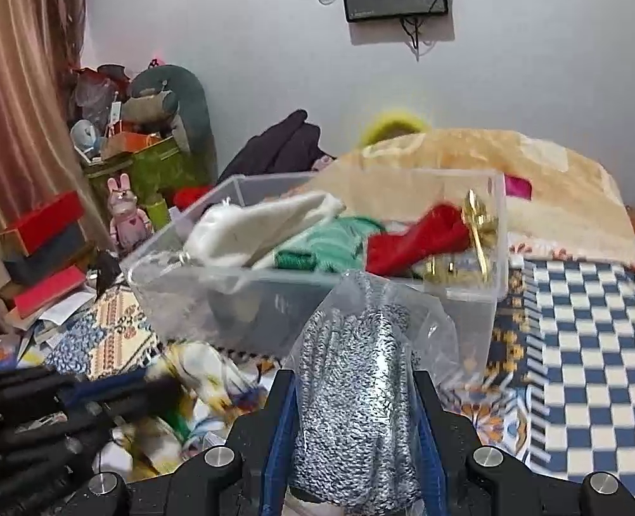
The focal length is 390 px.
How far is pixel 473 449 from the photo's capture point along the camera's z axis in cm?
7.3

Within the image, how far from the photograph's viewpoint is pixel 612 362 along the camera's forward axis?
18.9 cm

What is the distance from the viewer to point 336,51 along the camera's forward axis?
4.845ft

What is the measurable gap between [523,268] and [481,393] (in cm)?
13.4

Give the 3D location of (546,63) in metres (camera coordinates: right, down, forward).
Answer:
(0.862, -0.781, 1.194)

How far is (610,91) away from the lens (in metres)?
1.130

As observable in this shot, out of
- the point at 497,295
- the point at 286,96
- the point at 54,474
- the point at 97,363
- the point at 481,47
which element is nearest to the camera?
the point at 54,474

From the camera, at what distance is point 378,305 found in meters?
0.120

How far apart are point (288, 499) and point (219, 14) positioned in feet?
6.325

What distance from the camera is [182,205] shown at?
1261 mm

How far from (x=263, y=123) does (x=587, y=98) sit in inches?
56.00

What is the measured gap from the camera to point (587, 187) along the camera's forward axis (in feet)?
2.161

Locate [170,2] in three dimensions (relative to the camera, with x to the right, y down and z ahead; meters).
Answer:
(-0.754, -1.281, 1.551)

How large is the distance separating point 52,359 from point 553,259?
18.79 inches

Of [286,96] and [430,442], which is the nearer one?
[430,442]

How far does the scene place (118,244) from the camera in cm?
114.2

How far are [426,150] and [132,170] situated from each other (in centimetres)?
127.9

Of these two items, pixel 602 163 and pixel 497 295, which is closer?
pixel 497 295

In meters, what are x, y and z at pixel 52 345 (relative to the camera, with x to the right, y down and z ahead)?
(-0.593, 0.178, 0.711)

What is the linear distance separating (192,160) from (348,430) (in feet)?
6.186

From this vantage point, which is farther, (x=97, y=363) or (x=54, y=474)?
(x=97, y=363)

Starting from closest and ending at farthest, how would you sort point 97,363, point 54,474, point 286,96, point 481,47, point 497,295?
point 54,474 → point 497,295 → point 97,363 → point 481,47 → point 286,96

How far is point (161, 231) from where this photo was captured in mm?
300
